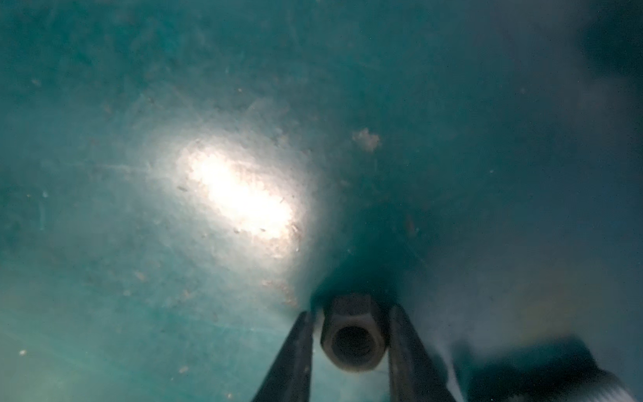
(1) What's the distance between the silver bolt at pixel (573, 401) and the black nut at pixel (353, 339)?
A. 0.074 m
B. 0.265 m
C. 0.140 m
Solution: A
(2) Q: distance between point (325, 228) and point (104, 180)?
A. 0.303 m
B. 0.080 m
C. 0.125 m
D. 0.194 m
Solution: B
(3) Work out how far point (511, 93) is from the camera's viewpoint.
A. 0.025 m
B. 0.042 m
C. 0.071 m
Solution: C
(4) Can you tell how far the black nut at pixel (353, 339) is from the camera?
A. 0.091 m
B. 0.138 m
Solution: A
(5) how far point (501, 214) from point (33, 60)
A. 0.306 m
B. 0.160 m
Solution: B
